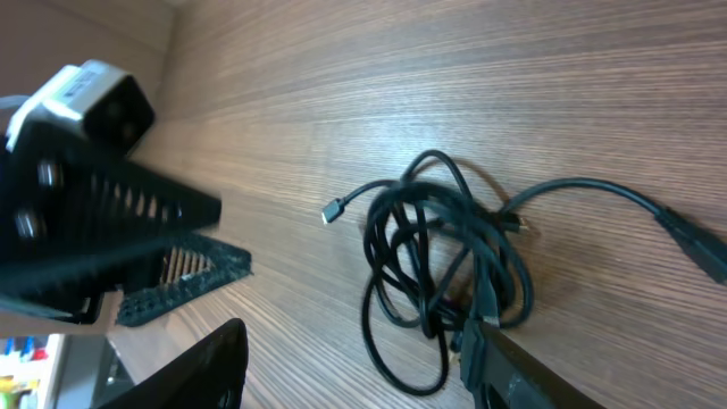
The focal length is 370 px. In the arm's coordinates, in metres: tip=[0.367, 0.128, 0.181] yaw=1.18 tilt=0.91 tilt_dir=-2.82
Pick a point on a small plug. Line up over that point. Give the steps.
Small plug: pixel (332, 211)
Spot straight below the gripper: (551, 306)
Gap right in the picture ≈ -0.204 m
Gap up in the picture ≈ 0.087 m
Picture right, in the arm's axes = (cos(yaw), sin(yaw)) = (cos(1.18), sin(1.18)) = (0.381, 0.925)
Picture up, in the arm's axes = (-sin(yaw), cos(yaw)) = (-0.925, 0.381)
Move = gap right · picture right + gap up · picture up = -0.204 · (0.381, 0.925) + 0.087 · (-0.925, 0.381) = (-0.158, -0.156) m
New position = tip + move = (0.367, 0.128) + (-0.158, -0.156) = (0.209, -0.028) m
Length of the move = √((-0.158)² + (-0.156)²) = 0.222 m
Lined up to begin with (within 0.02 m)? 0.222 ≥ 0.02, so no
